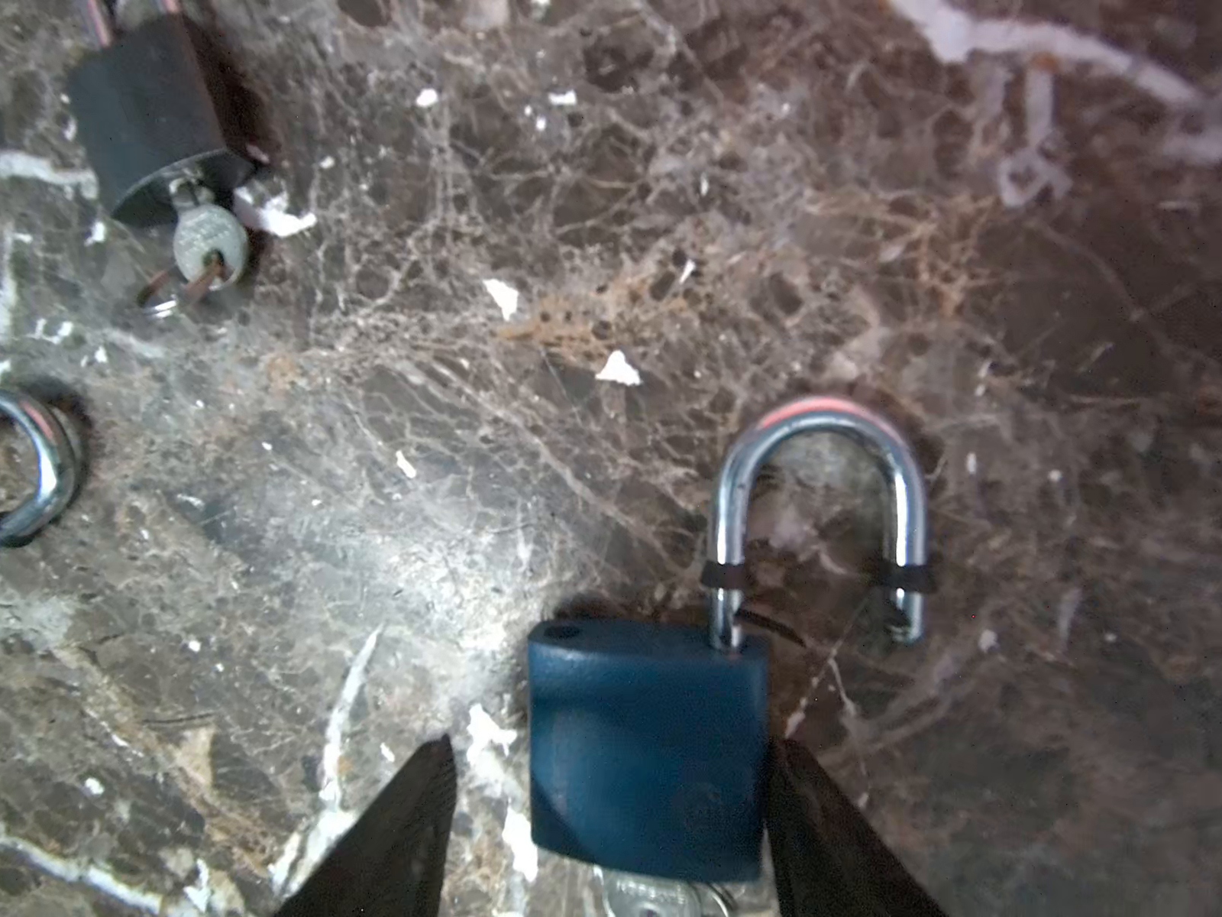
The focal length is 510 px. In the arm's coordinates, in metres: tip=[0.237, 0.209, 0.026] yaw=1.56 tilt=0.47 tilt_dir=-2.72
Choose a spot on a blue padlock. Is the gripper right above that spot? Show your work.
Blue padlock: pixel (642, 714)
Where the gripper would land: (598, 769)
Offset right in the picture ≈ 0.009 m
Offset up in the picture ≈ 0.012 m
Picture right, in the arm's axes = (cos(yaw), sin(yaw)) = (cos(1.56), sin(1.56)) = (0.011, 1.000)
Picture up, in the arm's axes = (-sin(yaw), cos(yaw)) = (-1.000, 0.011)
Move = offset right * picture right + offset up * picture up = 0.009 * (0.011, 1.000) + 0.012 * (-1.000, 0.011) = (-0.012, 0.009) m
Goal = tip + move = (0.237, 0.209) + (-0.012, 0.009) = (0.225, 0.218) m
Length of the move = sqrt((-0.012)^2 + 0.009^2) = 0.015 m
Lined up (within 0.02 m)? 0.015 < 0.02, so yes
